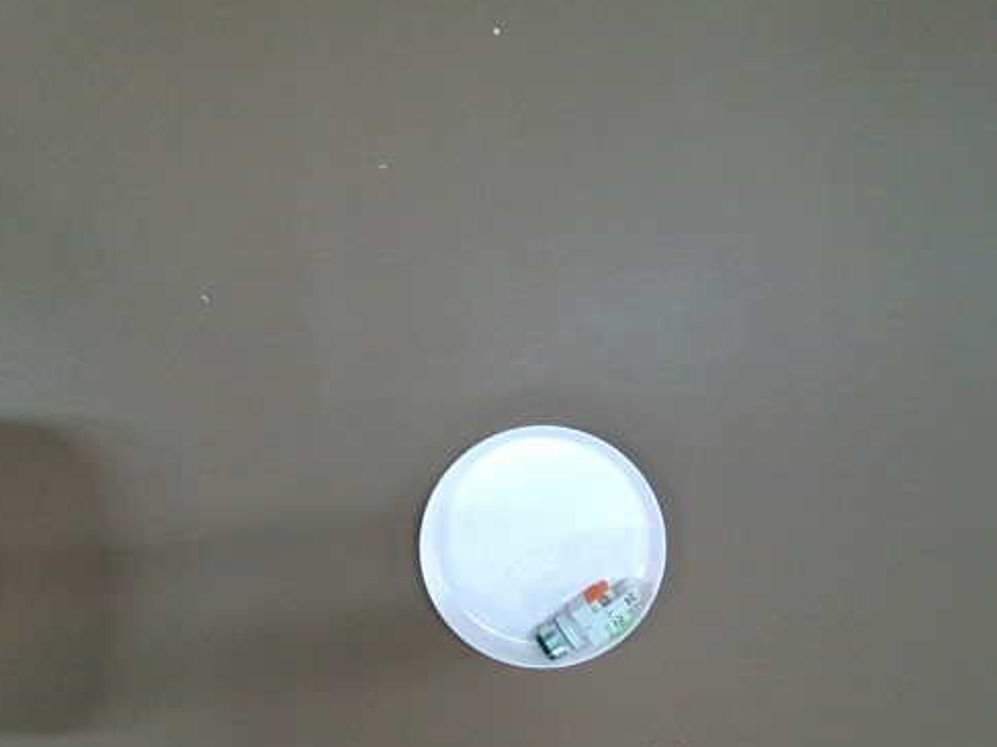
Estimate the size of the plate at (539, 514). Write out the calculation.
True size: about 18.4 cm
Edges: (420, 547), (664, 547)
Apparent size = 664 - 420 = 244 px
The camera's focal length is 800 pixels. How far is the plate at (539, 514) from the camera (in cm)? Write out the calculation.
Depth = focal length * true size / apparent size = 800 * 18.4 / 244 = 60.3 cm
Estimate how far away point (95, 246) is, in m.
0.604
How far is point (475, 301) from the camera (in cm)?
59.7
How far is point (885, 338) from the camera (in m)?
0.588
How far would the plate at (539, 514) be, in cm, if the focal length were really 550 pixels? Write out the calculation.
Depth = focal length * true size / apparent size = 550 * 18.4 / 244 = 41.5 cm
